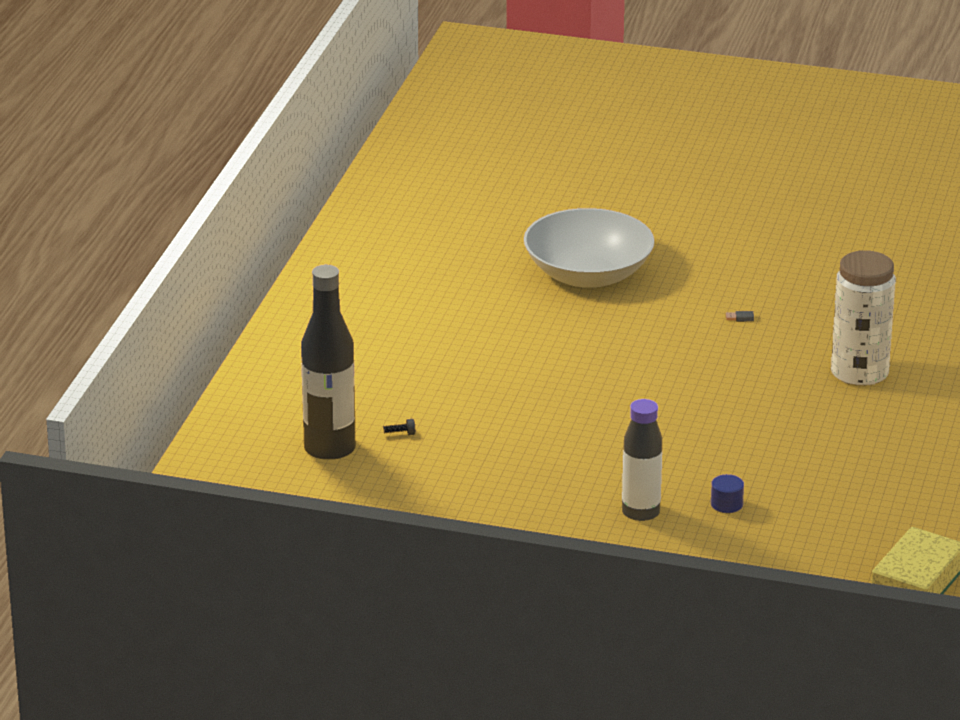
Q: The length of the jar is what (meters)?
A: 0.16 meters
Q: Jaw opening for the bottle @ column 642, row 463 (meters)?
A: 0.04 meters
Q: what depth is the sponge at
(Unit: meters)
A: 3.79 meters
